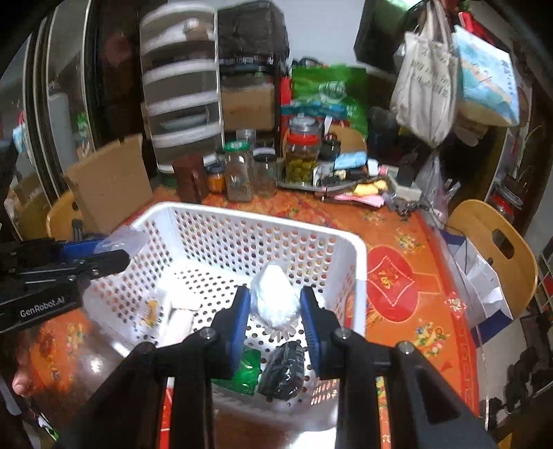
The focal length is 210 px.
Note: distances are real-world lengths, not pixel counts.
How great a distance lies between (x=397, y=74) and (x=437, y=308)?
91.1 centimetres

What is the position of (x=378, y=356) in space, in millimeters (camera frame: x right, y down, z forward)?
(41, 47, 66)

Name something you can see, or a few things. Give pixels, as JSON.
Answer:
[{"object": "small clear bag", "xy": [274, 297]}]

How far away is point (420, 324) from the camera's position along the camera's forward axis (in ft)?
0.860

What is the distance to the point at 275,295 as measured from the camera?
0.377 ft

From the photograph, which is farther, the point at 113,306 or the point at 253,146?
the point at 253,146

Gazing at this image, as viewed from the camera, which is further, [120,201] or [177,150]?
[177,150]

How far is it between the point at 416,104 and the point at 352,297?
71.8 centimetres

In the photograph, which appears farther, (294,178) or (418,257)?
(294,178)

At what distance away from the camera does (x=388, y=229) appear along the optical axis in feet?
1.467

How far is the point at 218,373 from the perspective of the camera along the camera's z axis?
0.064m

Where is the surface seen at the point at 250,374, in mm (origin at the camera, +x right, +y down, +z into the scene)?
(-28, 159, 208)

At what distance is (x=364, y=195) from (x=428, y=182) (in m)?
0.375

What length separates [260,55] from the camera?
69.4cm

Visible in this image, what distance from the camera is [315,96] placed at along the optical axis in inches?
32.10

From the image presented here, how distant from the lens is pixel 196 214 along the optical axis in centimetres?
29.7

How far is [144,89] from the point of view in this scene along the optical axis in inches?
16.60

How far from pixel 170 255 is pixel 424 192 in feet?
2.709
